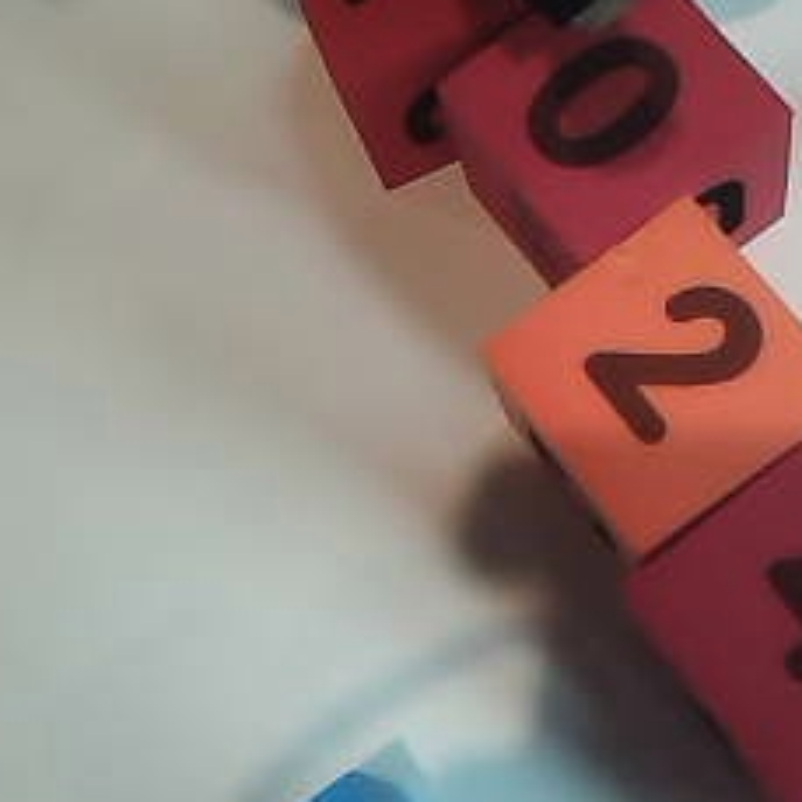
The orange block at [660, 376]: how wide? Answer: 2.0 inches or so.
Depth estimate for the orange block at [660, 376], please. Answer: Around 11.4 inches.
